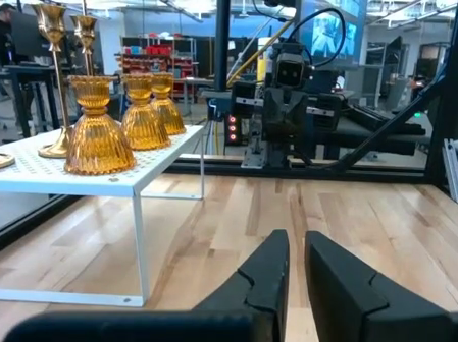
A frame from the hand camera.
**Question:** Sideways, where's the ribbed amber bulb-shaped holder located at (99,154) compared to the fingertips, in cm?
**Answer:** left by 16.1 centimetres

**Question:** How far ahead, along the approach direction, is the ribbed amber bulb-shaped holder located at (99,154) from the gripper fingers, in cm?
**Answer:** 18.9 centimetres

